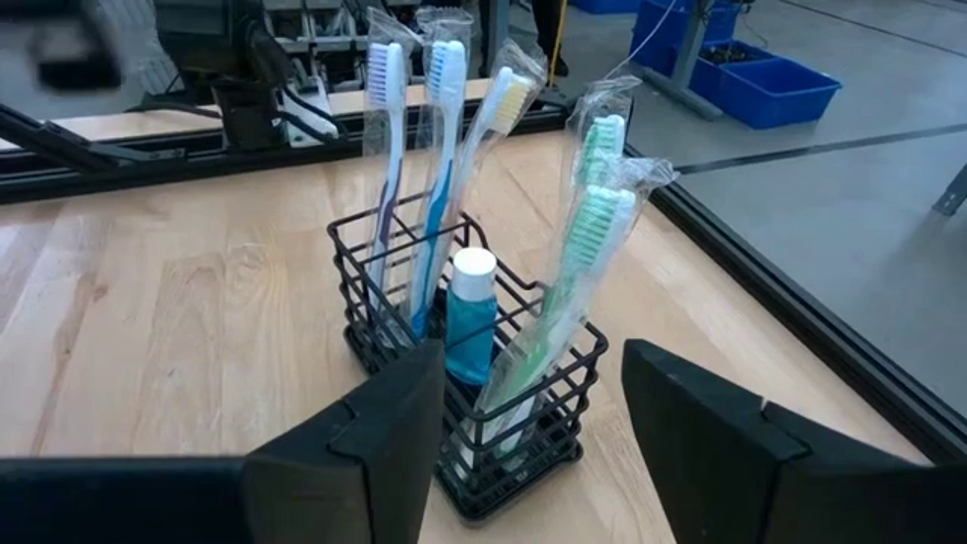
end-effector offset to the toothbrush @ (387, 70) - Left 2.3 inches, up 2.6 inches, forward 6.1 inches.
